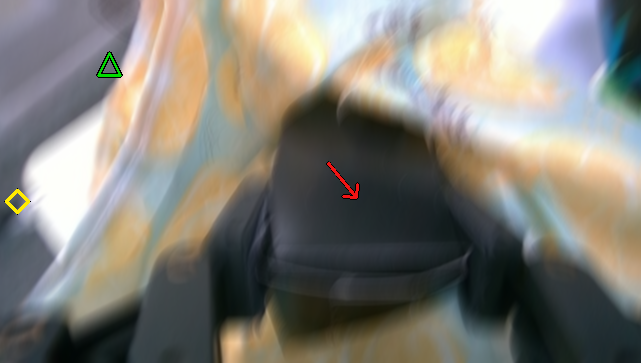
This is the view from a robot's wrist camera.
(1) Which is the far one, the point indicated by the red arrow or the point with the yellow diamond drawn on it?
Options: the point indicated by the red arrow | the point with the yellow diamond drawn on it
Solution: the point with the yellow diamond drawn on it
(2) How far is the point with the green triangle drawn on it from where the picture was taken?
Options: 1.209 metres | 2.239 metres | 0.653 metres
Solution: 1.209 metres
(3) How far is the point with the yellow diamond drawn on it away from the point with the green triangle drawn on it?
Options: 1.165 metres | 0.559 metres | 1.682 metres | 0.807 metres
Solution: 0.559 metres
